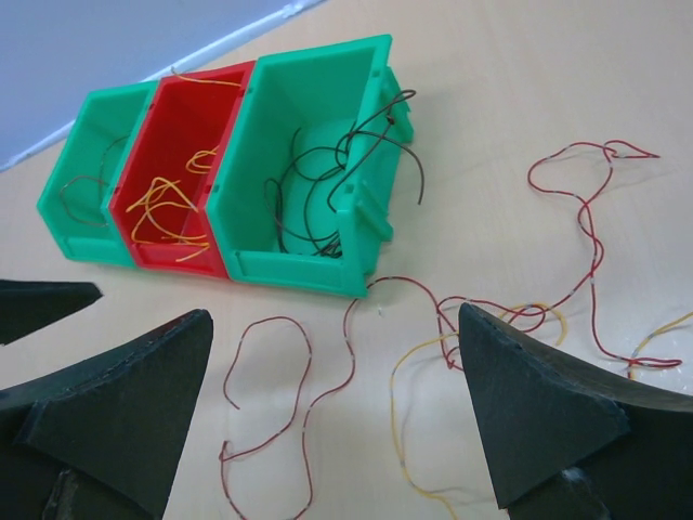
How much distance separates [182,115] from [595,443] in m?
0.449

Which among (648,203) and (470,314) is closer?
(470,314)

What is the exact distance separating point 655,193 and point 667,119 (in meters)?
0.055

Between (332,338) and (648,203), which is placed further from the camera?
(332,338)

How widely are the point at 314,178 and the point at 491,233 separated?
0.164 metres

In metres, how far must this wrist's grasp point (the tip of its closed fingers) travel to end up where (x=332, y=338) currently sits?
0.181

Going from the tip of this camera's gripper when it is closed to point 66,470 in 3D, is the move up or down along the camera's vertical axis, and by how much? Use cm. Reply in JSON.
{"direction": "down", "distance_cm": 1.7}

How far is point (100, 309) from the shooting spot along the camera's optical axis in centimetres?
45.5

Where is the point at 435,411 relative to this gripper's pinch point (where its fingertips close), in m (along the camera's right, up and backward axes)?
(0.062, -0.076, -0.127)

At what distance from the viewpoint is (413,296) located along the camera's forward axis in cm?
31.0

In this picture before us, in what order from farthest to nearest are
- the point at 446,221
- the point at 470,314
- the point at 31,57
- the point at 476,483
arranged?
the point at 31,57, the point at 446,221, the point at 476,483, the point at 470,314

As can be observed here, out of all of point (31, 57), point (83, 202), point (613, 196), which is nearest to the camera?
point (613, 196)

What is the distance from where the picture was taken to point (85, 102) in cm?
46.4

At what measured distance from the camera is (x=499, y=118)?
0.331 metres

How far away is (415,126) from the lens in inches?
14.29

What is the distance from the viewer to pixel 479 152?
32.8 centimetres

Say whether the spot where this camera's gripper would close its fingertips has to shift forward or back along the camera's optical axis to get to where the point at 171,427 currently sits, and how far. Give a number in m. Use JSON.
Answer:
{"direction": "back", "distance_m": 0.034}

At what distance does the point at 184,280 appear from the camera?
0.415 meters

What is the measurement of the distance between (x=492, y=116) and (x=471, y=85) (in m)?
0.039

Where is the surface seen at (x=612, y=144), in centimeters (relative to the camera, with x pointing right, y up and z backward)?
(17.9, 8.1, -28.8)

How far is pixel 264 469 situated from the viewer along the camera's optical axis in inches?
12.26

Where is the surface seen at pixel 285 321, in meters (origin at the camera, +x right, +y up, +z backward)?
(-0.051, -0.047, -0.349)

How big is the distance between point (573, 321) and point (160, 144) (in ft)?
1.246

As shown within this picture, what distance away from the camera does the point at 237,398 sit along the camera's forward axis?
343 mm

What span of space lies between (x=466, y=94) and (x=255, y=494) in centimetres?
35.2

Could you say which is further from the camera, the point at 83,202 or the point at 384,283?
the point at 83,202

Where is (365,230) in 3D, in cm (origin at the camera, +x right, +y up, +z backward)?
(1.2, 2.3, -29.5)
